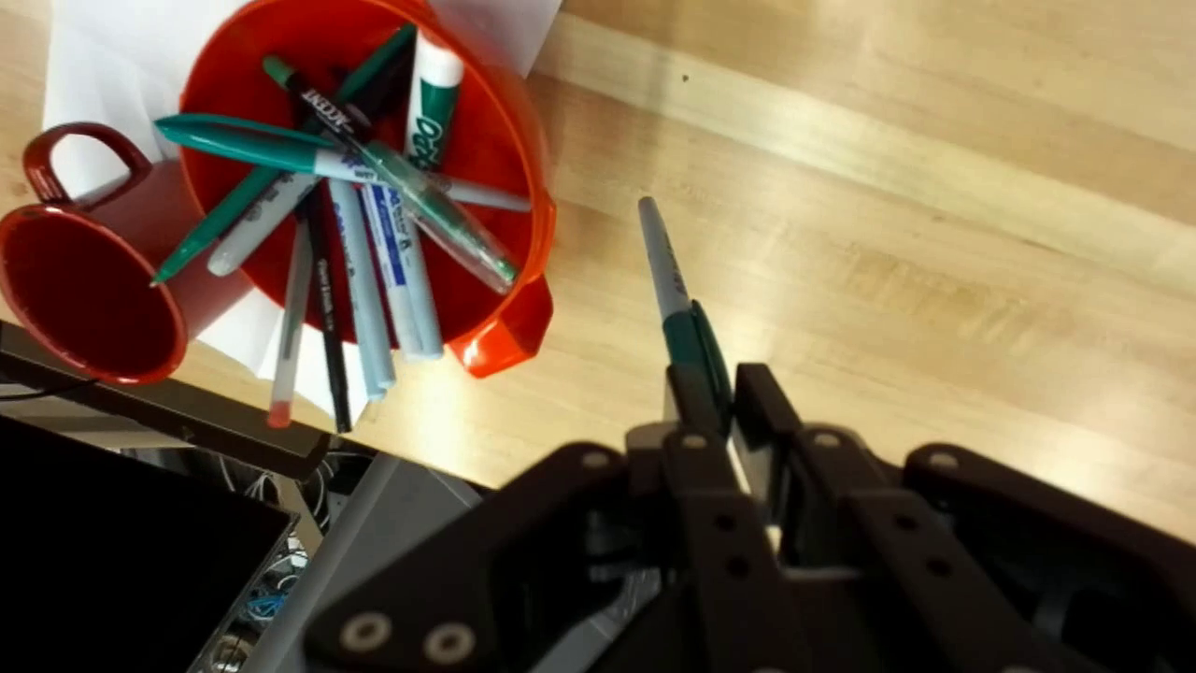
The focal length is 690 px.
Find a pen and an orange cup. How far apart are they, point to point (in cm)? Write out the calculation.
Pen: pixel (454, 230), depth ≈ 25.9 cm
Orange cup: pixel (325, 34), depth ≈ 26.7 cm
Offset in the image plane ≈ 9.3 cm
Depth offset = 26.7 - 25.9 = 0.8 cm
Distance = √(offset in the image plane² + depth offset²) = √(9.3² + 0.8²) = 9.3 cm
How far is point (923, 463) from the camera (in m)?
0.118
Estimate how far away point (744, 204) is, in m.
0.311
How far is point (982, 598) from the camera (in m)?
0.080
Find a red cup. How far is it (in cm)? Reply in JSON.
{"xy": [85, 246], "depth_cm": 33.2}
